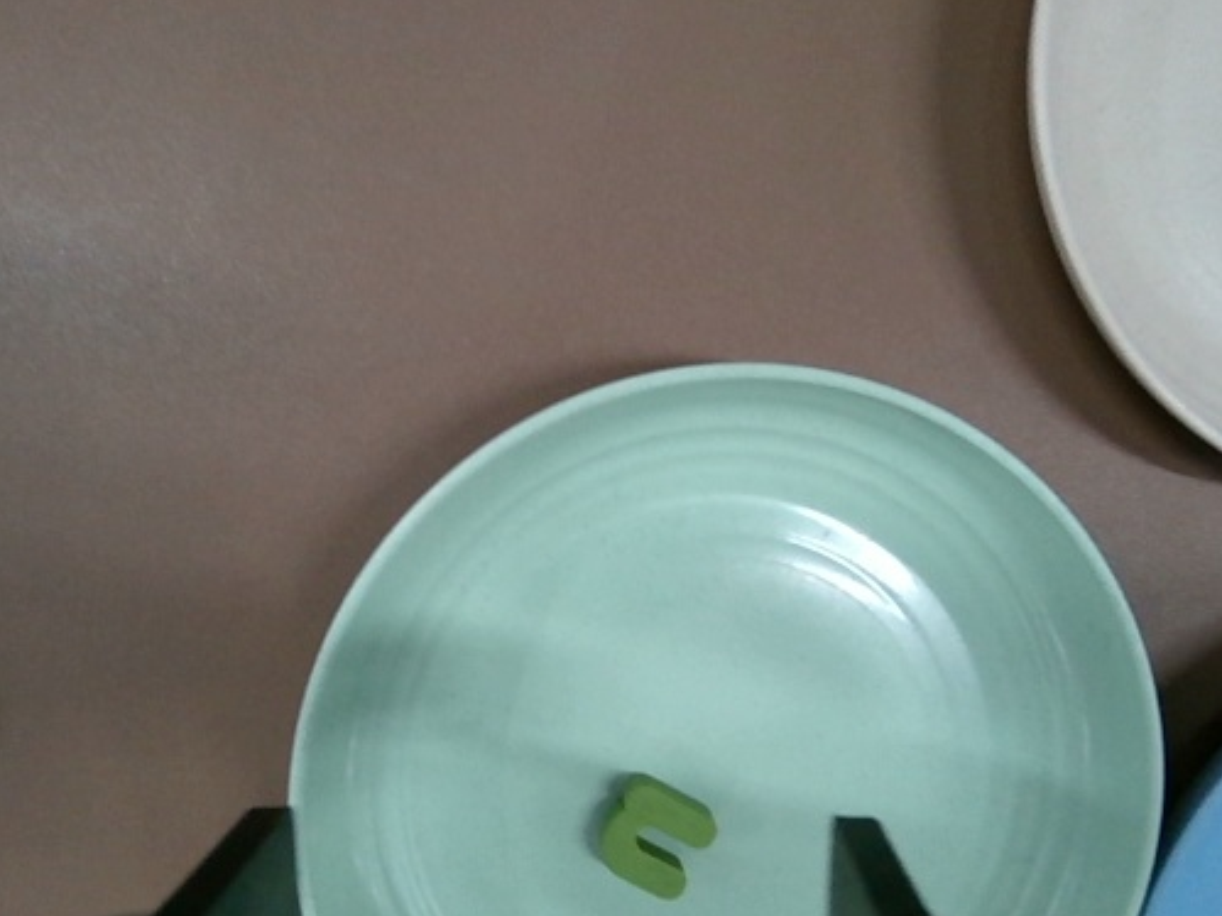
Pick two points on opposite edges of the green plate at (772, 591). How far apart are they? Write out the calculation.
Actual span ≈ 19.2 cm
Opposite edges: (299, 727), (1156, 717)
Span in the image = √((1156 − 299)² + (727 − 717)²) = 857 px
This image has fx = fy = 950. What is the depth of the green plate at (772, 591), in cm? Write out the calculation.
Distance = focal length × actual span / span in the image = 950 × 19.2 / 857 = 21.3 cm
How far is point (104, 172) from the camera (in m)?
0.212
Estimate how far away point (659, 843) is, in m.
0.232
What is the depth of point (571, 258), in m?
0.223
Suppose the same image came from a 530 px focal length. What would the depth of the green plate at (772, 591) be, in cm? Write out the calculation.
Distance = focal length × actual span / span in the image = 530 × 19.2 / 857 = 11.9 cm
